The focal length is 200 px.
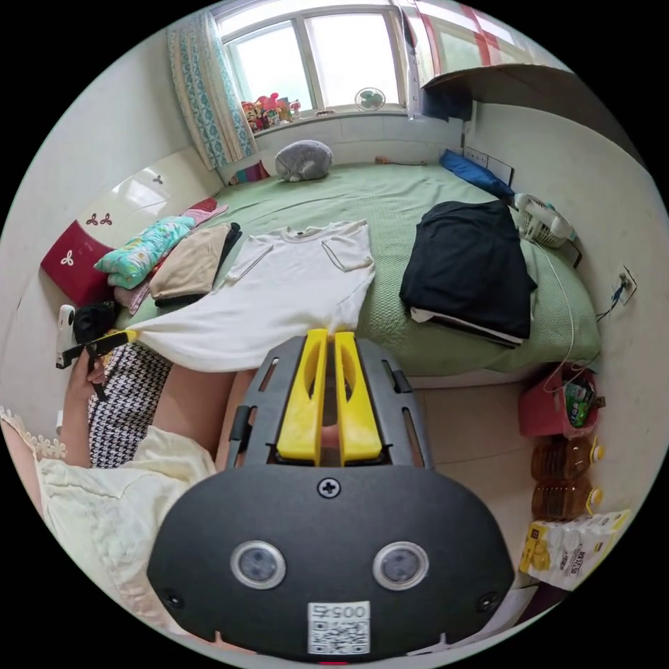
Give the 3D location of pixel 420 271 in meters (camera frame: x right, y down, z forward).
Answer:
(0.179, -0.133, 0.378)

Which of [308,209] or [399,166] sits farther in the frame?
[399,166]

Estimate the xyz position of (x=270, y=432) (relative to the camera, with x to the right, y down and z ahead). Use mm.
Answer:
(-23, 35, 64)

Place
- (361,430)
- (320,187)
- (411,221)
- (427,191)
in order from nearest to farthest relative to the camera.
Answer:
(361,430), (411,221), (427,191), (320,187)

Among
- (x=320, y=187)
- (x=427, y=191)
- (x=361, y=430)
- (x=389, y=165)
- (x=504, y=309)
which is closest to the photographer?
(x=361, y=430)

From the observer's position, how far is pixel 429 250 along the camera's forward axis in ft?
1.318

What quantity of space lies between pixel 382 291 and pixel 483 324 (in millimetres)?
215

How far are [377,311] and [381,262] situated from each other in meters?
0.151

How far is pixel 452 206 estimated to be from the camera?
0.427 meters

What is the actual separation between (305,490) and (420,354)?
377mm

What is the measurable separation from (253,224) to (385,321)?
0.739 m

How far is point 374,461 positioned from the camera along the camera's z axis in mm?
59

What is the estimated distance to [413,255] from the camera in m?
0.439

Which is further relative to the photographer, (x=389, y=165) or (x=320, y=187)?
(x=389, y=165)

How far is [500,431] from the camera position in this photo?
573 mm

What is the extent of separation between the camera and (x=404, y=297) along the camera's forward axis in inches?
14.85

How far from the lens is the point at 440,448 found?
60.1cm

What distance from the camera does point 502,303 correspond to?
0.300 m

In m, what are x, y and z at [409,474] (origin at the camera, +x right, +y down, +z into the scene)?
(0.022, 0.040, 0.046)

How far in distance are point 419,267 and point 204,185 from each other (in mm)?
1894

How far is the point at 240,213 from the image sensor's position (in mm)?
907

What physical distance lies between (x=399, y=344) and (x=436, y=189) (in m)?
0.877

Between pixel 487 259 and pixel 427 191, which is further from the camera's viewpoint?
pixel 427 191
